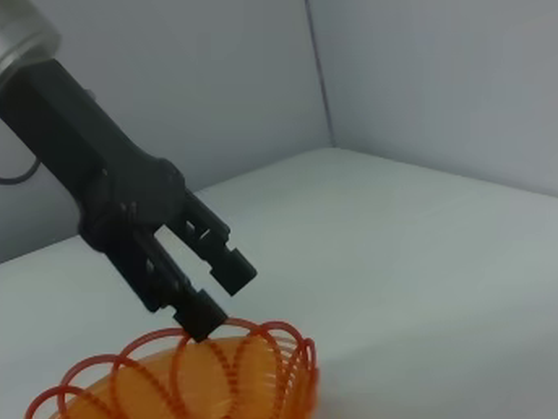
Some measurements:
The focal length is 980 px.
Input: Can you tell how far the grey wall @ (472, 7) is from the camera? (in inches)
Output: 27.6 inches
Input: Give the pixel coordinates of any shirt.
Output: I can't find the shirt in this picture.
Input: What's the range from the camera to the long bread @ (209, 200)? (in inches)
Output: I can't see the long bread here.
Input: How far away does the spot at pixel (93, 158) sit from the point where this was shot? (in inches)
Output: 15.7 inches
